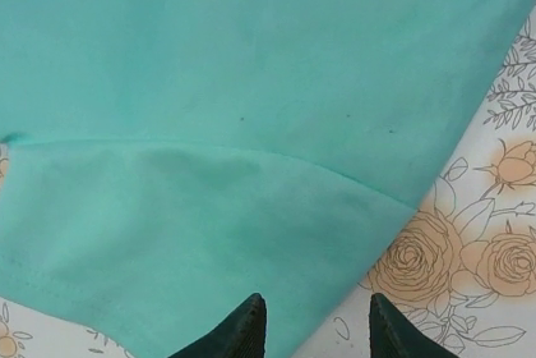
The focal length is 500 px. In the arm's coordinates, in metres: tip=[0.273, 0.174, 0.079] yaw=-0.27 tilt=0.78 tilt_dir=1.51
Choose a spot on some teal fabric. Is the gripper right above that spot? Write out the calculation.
Teal fabric: pixel (227, 108)
Where the gripper would land: (349, 269)
Error right in the image ≈ -0.052 m
Error up in the image ≈ 0.068 m
Image right, in the arm's axes = (cos(yaw), sin(yaw)) = (cos(-0.27), sin(-0.27)) = (0.964, -0.267)
Image up, in the arm's axes = (-sin(yaw), cos(yaw)) = (0.267, 0.964)
Move = error right × image right + error up × image up = -0.052 × (0.964, -0.267) + 0.068 × (0.267, 0.964) = (-0.032, 0.079) m
Target = tip + move = (0.273, 0.174) + (-0.032, 0.079) = (0.241, 0.253) m
Length of the move = √((-0.032)² + 0.079²) = 0.085 m
Lined up (within 0.02 m)? 0.085 ≥ 0.02, so no
